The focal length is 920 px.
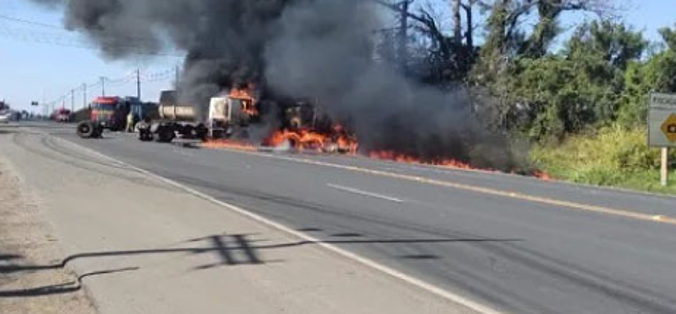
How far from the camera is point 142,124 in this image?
44.0 m

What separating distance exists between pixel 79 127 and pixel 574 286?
40.8 m

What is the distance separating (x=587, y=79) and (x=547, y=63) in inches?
76.1

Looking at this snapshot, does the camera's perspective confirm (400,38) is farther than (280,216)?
Yes

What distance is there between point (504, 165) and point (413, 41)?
42.2ft

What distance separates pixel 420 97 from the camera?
34.9 meters

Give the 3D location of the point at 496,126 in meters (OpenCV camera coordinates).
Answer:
(6.54, -1.27, 38.24)

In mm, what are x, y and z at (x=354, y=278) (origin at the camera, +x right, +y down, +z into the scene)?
(147, 1063, 8143)

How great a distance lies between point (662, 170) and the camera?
23.6 metres

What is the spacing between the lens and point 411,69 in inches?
1566

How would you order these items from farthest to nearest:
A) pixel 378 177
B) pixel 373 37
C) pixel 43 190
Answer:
pixel 373 37 > pixel 378 177 > pixel 43 190

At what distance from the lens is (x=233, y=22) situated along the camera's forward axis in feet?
131

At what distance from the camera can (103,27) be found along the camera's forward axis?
41239mm

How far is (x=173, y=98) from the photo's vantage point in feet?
146

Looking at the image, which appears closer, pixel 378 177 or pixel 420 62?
pixel 378 177

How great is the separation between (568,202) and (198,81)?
2832 cm

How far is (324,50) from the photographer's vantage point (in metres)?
35.4

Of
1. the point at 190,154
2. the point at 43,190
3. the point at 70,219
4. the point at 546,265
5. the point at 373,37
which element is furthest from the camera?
the point at 373,37

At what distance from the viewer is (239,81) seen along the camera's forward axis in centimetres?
4143

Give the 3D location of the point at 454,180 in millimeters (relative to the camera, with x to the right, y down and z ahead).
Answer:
(2679, 537, 21394)

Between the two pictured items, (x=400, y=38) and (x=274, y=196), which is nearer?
(x=274, y=196)

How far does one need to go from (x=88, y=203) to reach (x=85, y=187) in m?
2.68

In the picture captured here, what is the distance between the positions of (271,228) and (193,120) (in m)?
31.9
